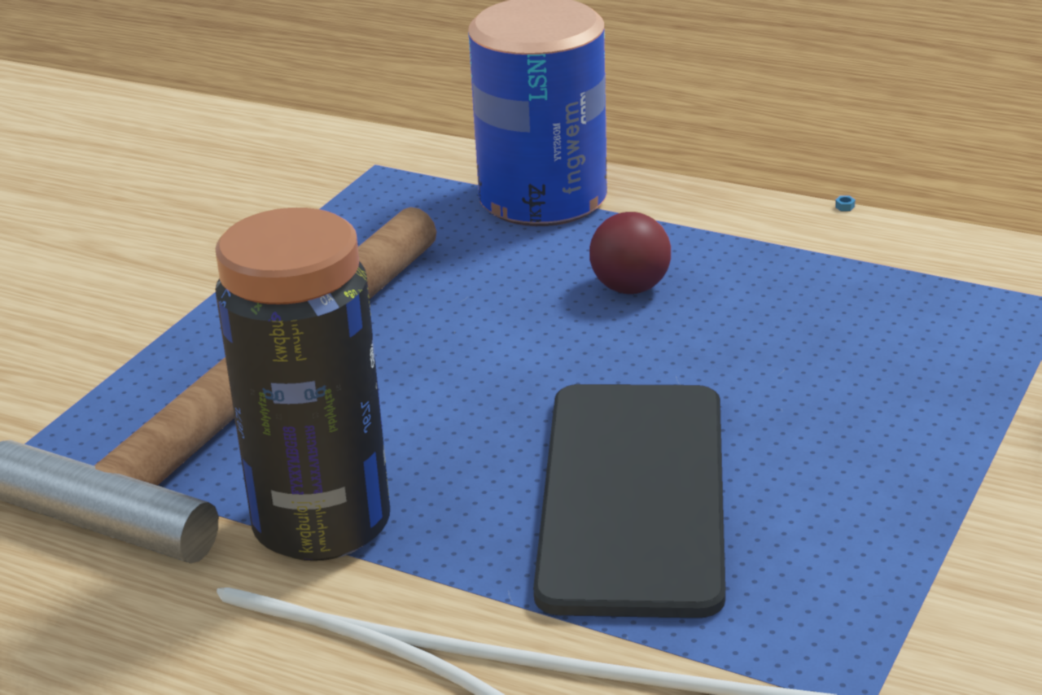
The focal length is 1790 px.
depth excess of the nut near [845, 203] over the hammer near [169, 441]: 20 centimetres
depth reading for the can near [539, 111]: 96 centimetres
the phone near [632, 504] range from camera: 77 centimetres
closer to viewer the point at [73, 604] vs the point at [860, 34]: the point at [73, 604]
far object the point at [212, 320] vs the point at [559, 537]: the point at [212, 320]
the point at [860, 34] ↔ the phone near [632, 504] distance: 253 centimetres
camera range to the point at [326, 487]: 73 centimetres
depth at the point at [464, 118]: 293 centimetres
